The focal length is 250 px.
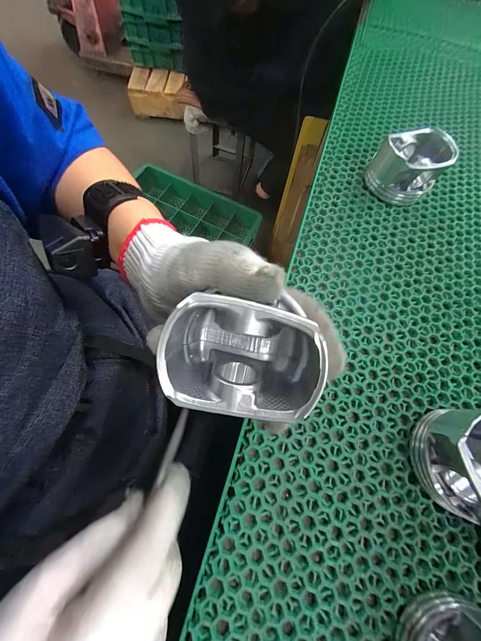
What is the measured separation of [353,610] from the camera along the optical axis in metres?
0.17

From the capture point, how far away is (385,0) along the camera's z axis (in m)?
0.46

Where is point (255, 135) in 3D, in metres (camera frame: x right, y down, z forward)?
(0.048, -0.604, 0.811)

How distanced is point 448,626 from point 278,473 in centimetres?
12.5

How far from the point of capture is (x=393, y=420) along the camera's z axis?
0.21 metres

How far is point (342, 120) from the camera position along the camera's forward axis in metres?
0.35

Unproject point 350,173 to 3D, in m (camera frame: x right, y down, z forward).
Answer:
(0.137, -0.184, 0.310)

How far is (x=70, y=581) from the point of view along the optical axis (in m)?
0.12

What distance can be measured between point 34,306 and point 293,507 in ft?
0.76

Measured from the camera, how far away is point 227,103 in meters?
0.74

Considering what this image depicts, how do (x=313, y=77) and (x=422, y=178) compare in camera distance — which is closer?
(x=422, y=178)

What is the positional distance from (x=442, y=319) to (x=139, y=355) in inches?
13.33

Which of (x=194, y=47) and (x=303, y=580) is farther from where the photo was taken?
(x=194, y=47)

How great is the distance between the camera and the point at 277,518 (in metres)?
0.18

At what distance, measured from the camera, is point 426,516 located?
188mm

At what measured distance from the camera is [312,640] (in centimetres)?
16.0

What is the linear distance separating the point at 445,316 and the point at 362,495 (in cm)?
18.7

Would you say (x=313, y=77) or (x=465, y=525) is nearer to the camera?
(x=465, y=525)

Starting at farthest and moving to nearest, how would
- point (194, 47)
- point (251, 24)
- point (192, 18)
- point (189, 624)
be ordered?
point (194, 47), point (192, 18), point (251, 24), point (189, 624)

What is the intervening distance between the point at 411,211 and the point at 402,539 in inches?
12.60

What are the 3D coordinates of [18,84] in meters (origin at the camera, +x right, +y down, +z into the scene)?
(-0.154, -0.163, 0.172)

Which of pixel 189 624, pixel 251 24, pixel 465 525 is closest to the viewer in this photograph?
pixel 189 624

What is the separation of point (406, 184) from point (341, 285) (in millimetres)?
145
